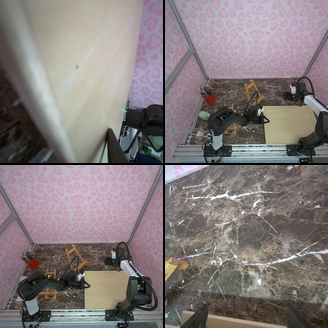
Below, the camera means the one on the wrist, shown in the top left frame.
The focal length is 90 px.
Quick check: how far is pixel (x=117, y=136) from pixel (x=137, y=69) (centimeters)? It comes to 46.3 centimetres.
Give me the range from the camera to pixel (x=162, y=84). Give it in centimeters. Approximately 48.4 centimetres.
What's the camera depth reading for pixel (x=147, y=115) (centimeters)? About 25.9 centimetres.
camera to pixel (x=142, y=90) distance pls
Give it in centimeters. It's 56.7 centimetres away.
Tell me the distance from the viewpoint to pixel (x=117, y=136). Give it in centimeters. It's 19.9 centimetres away.
How much farther from the camera is pixel (x=137, y=69) than pixel (x=17, y=118) (centimeters)? 45.7 centimetres behind.
How far apart are pixel (x=159, y=81) and pixel (x=142, y=90) in real space, point to point (centimeters)? Just about 11.5 centimetres.
